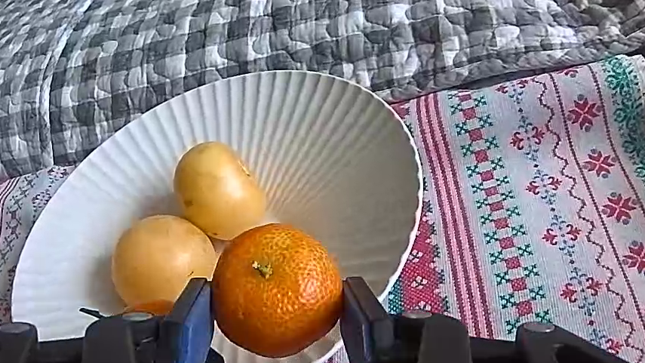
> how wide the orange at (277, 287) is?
0.031 metres.
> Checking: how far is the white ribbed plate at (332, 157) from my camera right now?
0.276 metres.
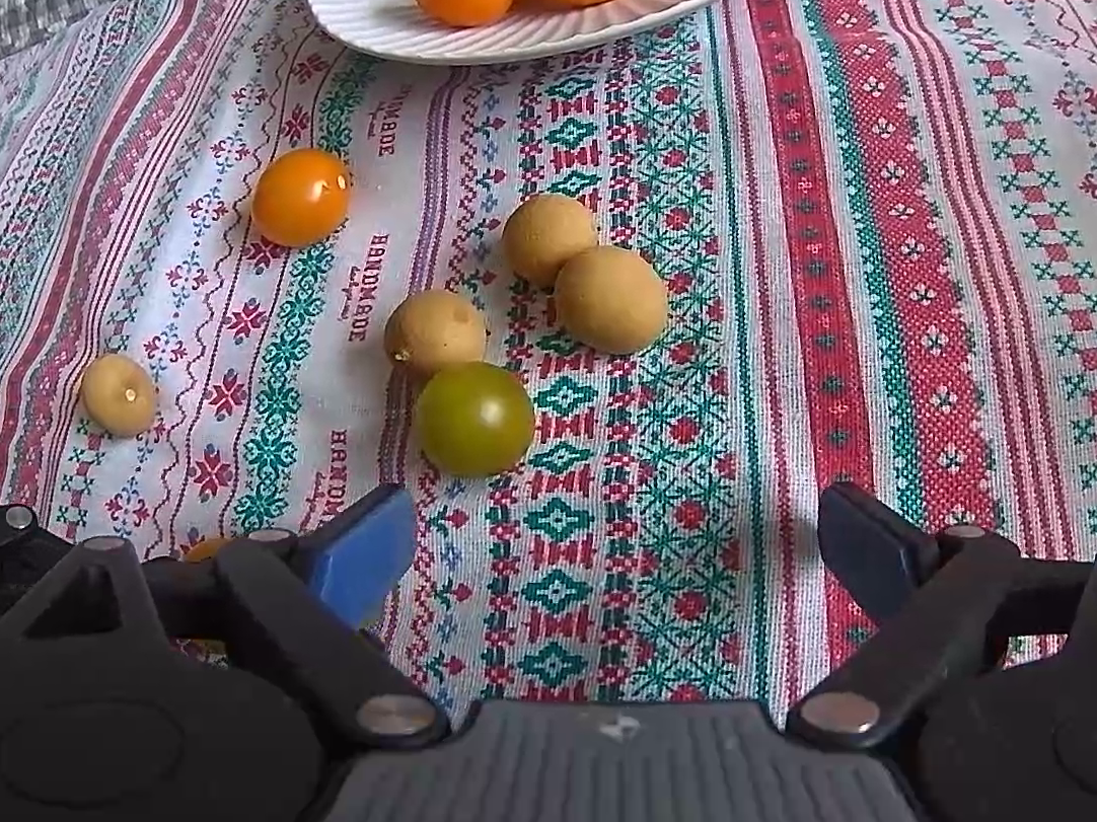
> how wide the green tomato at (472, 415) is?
0.028 metres.
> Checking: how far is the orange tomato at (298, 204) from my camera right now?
0.228 metres.
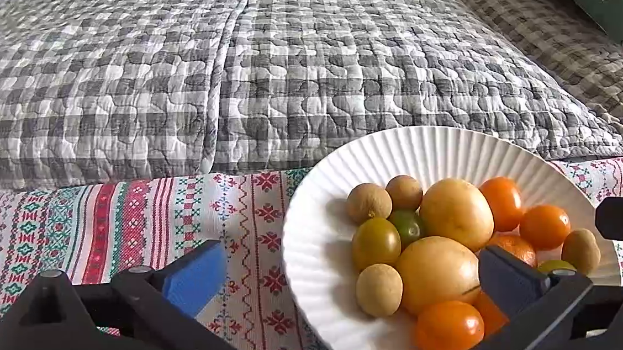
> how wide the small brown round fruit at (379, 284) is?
0.024 metres.
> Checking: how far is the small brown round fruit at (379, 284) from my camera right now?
0.201 metres.
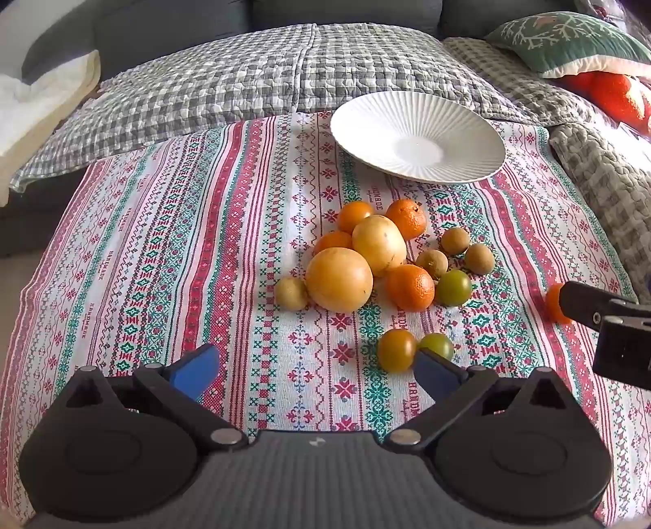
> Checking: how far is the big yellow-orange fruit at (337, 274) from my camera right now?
0.211 metres.
